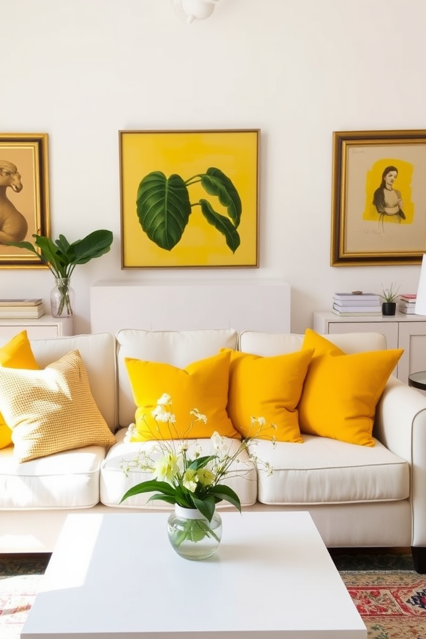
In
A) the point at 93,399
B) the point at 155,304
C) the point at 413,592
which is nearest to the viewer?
the point at 413,592

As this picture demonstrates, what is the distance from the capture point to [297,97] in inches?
204

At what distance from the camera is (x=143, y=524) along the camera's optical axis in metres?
2.75

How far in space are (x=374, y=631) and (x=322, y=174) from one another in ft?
10.4

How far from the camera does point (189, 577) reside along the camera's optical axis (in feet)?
7.66

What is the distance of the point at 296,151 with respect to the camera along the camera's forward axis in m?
5.24

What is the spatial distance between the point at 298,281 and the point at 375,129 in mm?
1051

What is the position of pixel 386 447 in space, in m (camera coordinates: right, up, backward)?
(0.71, -0.53, -3.42)

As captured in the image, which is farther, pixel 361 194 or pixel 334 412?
pixel 361 194

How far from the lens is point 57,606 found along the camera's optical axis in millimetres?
2175

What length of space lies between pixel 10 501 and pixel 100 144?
2731 millimetres

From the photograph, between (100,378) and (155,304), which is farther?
(155,304)

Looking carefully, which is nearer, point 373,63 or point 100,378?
point 100,378

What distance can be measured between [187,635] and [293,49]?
13.1 feet

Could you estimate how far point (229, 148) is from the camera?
5180 millimetres

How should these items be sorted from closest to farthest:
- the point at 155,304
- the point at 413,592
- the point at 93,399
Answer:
1. the point at 413,592
2. the point at 93,399
3. the point at 155,304

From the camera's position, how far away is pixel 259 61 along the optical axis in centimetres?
514

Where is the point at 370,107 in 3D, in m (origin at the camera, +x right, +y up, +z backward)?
(0.98, 1.32, -5.23)

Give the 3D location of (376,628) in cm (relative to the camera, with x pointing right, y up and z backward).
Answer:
(55, -103, -278)

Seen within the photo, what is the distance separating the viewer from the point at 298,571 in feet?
7.81

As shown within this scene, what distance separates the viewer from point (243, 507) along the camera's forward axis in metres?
3.14

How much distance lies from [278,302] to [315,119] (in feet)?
3.90

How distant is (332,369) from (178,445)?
0.73 m
